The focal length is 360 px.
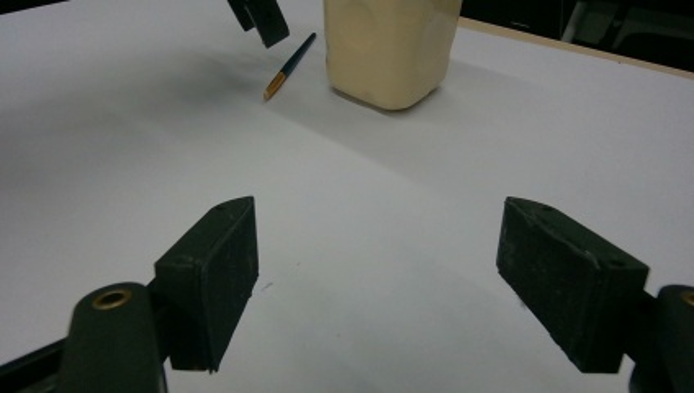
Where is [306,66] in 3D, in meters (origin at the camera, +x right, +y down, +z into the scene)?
(-0.038, -0.124, 0.339)

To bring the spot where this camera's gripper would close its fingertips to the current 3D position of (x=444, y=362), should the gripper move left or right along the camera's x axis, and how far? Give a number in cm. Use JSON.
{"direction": "right", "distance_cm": 3.1}

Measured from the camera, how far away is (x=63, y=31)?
398mm

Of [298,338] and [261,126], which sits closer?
[298,338]

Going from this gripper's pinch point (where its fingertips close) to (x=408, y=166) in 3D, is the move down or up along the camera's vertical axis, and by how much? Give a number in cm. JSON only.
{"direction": "up", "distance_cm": 2.6}

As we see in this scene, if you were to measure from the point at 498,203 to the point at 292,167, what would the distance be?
129mm

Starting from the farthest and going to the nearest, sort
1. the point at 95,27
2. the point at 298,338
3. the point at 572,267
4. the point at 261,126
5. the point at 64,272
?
the point at 95,27 > the point at 261,126 > the point at 64,272 > the point at 298,338 > the point at 572,267

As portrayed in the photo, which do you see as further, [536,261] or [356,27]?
[356,27]

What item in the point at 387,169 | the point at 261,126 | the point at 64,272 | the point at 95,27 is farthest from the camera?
the point at 95,27

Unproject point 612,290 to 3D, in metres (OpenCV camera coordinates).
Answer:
(0.050, 0.018, 0.066)

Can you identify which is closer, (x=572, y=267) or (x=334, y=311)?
(x=572, y=267)

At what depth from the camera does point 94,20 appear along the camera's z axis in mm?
427

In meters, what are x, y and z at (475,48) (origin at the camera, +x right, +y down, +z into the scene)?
(0.136, -0.155, 0.372)

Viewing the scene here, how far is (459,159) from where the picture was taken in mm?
239

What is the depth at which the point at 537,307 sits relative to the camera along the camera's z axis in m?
0.084

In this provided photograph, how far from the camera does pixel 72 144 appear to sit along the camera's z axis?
249 millimetres

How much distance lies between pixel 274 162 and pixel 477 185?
130 millimetres

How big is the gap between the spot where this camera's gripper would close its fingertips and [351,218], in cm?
8.8

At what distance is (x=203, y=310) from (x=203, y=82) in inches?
11.64

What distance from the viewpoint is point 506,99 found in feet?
0.974

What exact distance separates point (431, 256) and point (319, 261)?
5.7cm

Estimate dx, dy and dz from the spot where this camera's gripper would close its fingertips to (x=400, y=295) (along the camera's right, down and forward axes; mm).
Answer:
(16, 40, 54)

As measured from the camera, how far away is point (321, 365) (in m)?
0.143

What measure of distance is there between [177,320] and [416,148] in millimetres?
206

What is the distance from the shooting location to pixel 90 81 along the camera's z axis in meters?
0.316

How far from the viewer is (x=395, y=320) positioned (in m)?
0.158

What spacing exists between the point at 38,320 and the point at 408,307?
0.540 feet
